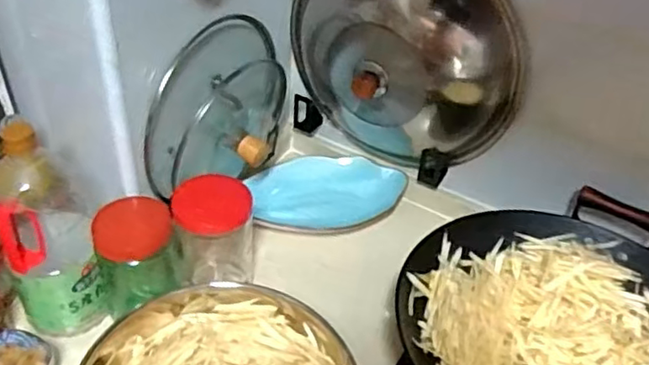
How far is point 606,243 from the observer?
2.547 feet

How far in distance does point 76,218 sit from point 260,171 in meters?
0.318

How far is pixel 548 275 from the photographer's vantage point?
29.92 inches

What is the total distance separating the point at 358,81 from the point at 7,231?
468mm

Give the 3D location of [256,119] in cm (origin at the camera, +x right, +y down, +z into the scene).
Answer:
(-10.5, -9.8, 94.4)

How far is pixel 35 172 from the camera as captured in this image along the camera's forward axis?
0.661 metres

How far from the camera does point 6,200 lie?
64.6 cm

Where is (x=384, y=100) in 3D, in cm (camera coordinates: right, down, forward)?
(9.1, -12.6, 94.6)

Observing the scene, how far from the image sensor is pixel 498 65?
33.01 inches

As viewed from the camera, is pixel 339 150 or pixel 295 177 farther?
pixel 339 150

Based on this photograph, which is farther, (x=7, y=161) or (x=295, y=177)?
(x=295, y=177)

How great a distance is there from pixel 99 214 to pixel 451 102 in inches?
19.87

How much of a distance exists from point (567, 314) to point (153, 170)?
53.8 cm

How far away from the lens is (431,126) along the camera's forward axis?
0.939 m

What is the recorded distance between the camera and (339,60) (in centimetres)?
96.9

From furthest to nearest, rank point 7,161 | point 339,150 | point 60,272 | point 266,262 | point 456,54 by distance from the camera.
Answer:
point 339,150 > point 266,262 > point 456,54 > point 60,272 > point 7,161

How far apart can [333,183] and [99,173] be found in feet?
1.184

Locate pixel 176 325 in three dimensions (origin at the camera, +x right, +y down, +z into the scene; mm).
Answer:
(-183, 175, 755)

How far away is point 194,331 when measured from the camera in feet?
2.442

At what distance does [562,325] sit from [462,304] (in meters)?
0.122

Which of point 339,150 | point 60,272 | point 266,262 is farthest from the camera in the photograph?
point 339,150

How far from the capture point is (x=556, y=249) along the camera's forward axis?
0.785m

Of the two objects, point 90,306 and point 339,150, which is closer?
point 90,306
